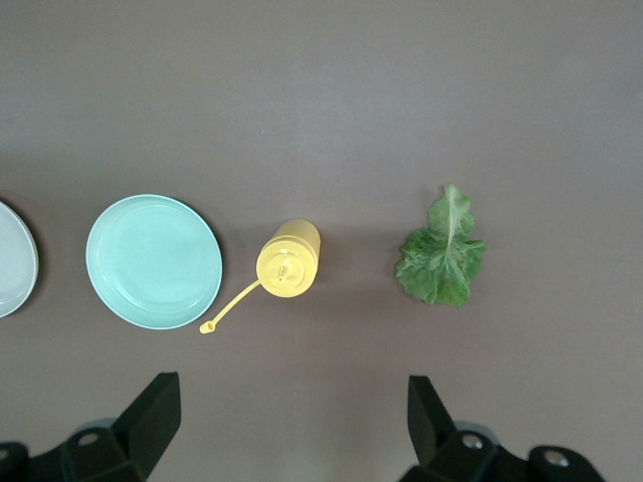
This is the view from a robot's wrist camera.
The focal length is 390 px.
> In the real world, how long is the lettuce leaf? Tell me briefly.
Around 16.1 centimeters, longest side.
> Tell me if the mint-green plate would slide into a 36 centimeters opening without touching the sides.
yes
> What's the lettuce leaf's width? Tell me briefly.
Approximately 10.4 centimeters.
